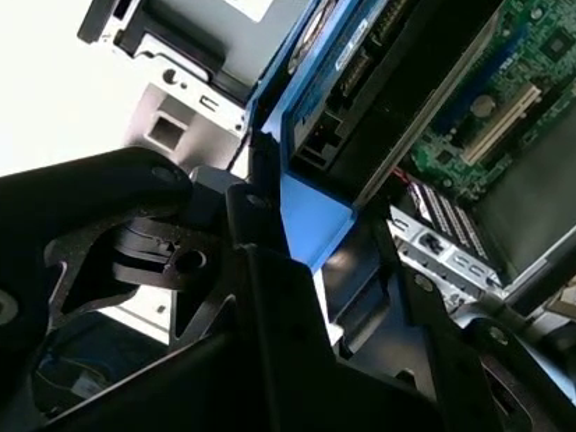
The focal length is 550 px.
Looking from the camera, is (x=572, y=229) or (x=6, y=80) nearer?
(x=572, y=229)

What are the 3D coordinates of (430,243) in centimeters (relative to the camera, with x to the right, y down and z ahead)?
(9.7, 1.9, 37.7)

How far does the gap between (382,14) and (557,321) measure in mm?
601

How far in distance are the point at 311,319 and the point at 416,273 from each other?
0.152ft

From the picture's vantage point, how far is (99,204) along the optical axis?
9.1 centimetres

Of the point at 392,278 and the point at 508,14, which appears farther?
the point at 508,14

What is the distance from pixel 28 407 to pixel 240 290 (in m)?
0.04

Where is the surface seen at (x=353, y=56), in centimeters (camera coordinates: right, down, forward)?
(1.6, -3.8, 13.3)

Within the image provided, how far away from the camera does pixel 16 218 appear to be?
0.08 metres

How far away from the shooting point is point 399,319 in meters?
0.11

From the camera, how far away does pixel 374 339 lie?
4.61 inches

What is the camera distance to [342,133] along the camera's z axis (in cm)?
13.8

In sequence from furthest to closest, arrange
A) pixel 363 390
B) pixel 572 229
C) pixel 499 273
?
pixel 499 273 → pixel 572 229 → pixel 363 390

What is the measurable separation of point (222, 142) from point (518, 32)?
271 millimetres

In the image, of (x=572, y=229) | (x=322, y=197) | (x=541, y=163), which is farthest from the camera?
(x=541, y=163)

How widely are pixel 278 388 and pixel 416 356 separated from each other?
0.122 feet

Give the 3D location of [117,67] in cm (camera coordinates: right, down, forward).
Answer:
(-15.2, -13.3, 49.3)

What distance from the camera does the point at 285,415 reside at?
67mm

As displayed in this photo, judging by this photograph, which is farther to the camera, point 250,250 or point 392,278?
point 392,278

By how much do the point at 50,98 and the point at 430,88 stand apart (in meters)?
0.46

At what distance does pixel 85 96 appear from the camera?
50.7cm

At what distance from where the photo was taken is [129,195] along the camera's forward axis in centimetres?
9.7

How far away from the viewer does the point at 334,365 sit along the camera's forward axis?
3.13 inches
